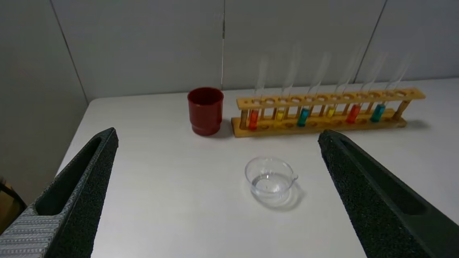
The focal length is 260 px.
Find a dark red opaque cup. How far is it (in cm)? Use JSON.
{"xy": [204, 97], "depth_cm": 63.1}
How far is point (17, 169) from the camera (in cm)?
97.2
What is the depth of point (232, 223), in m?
0.45
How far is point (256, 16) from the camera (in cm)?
64.4
